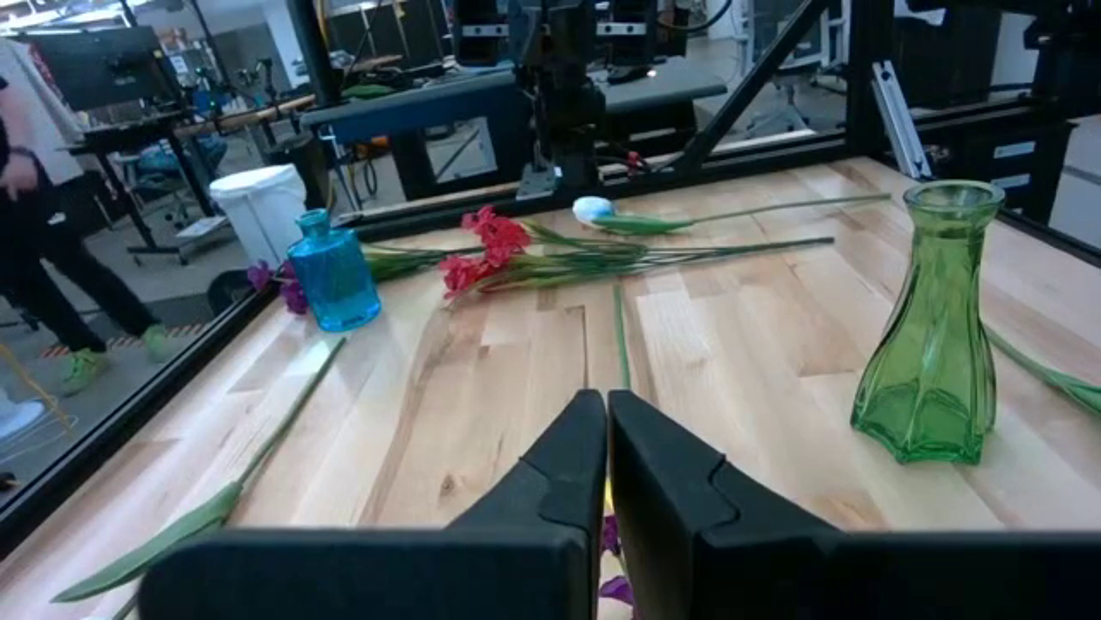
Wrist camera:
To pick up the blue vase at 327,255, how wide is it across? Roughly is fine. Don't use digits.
six centimetres
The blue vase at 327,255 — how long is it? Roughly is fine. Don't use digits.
eleven centimetres
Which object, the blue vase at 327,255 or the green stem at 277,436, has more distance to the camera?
the blue vase
